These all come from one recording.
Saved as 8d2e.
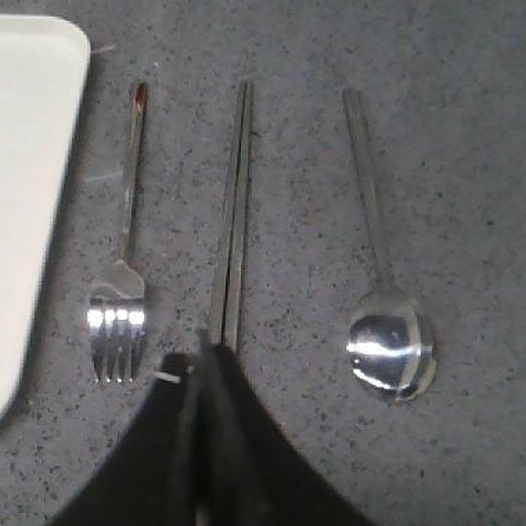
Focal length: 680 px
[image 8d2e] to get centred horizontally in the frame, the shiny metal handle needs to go left.
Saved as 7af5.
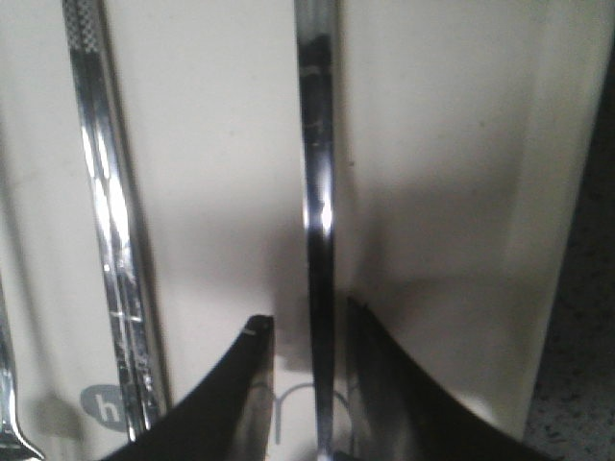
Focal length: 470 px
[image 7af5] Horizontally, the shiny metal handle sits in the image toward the left.
